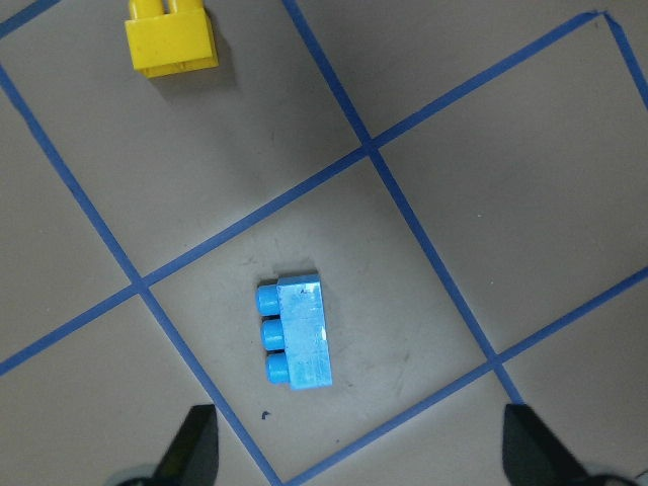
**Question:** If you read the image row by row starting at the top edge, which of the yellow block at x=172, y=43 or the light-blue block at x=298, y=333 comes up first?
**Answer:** the yellow block

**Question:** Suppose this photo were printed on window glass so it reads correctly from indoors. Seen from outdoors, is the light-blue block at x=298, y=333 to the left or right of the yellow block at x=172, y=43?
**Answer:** left

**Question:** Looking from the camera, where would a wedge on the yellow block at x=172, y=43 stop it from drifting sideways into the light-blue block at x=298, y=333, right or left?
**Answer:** right

